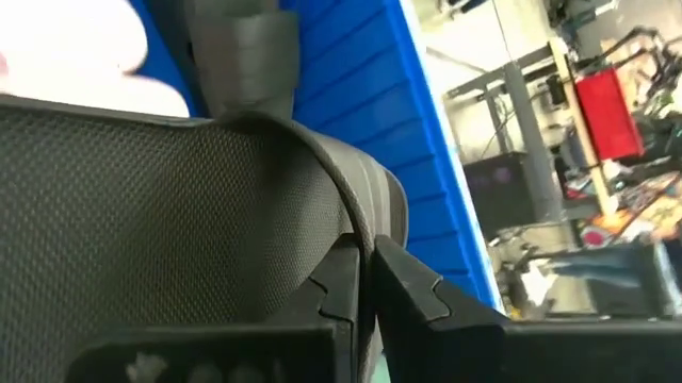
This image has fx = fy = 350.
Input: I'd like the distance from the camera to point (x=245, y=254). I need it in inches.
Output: 5.1 inches
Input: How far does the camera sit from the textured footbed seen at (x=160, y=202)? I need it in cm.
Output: 11.2 centimeters
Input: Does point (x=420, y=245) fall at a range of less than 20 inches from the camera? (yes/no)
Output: Yes
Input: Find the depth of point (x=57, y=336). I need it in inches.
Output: 3.8 inches
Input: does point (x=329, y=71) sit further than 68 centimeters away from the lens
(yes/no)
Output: No
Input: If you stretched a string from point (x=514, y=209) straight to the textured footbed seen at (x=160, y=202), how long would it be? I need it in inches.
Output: 100.5 inches
